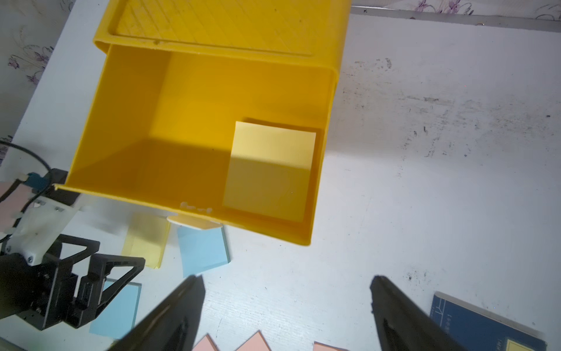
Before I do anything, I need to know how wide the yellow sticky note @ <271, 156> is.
About 7.5 cm
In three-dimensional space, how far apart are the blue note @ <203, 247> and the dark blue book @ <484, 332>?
About 41.4 cm
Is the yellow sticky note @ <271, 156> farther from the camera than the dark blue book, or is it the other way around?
The dark blue book
